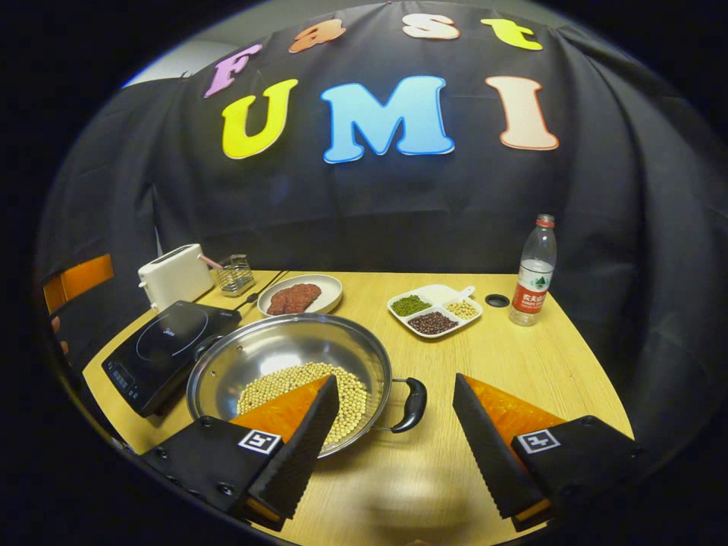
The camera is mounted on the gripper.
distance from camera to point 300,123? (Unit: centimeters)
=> 59.7 centimeters
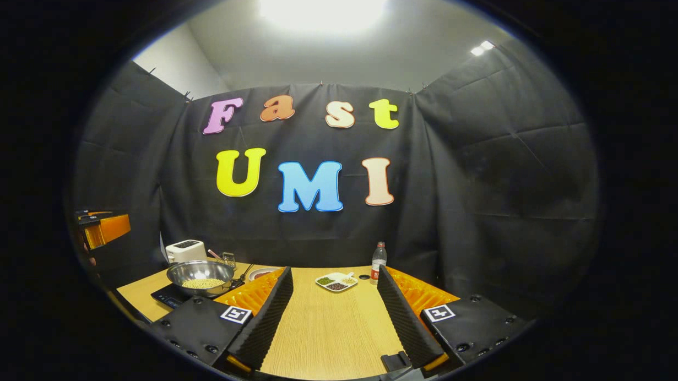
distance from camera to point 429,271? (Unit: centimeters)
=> 85.5 centimeters
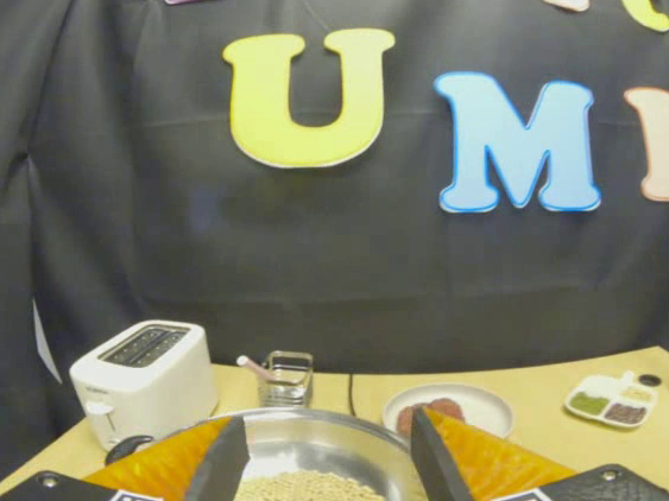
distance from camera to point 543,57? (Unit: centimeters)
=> 66.5 centimeters
